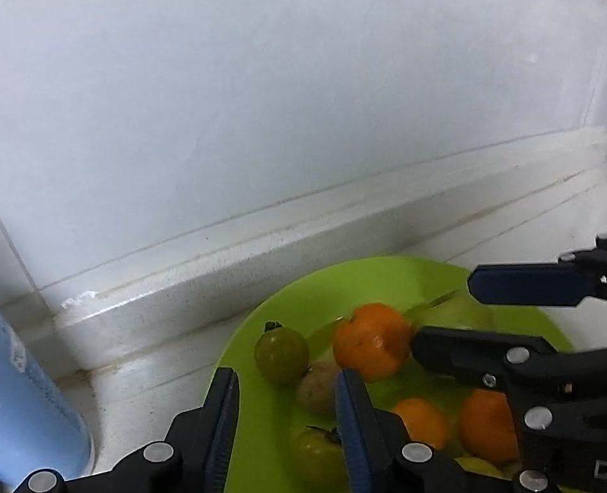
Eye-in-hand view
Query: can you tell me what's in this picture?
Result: black gripper fingers are over a green plate of orange and green fruit on a white surface by a pale wall, with a light blue container off to the left.
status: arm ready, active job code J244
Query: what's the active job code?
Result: the active job code is J244.
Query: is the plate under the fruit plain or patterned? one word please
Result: plain
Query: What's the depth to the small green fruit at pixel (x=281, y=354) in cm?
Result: 18.9
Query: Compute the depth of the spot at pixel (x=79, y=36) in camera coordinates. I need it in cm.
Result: 12.9
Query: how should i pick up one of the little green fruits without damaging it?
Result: grip it gently around its sides so you don't squash or bruise it.
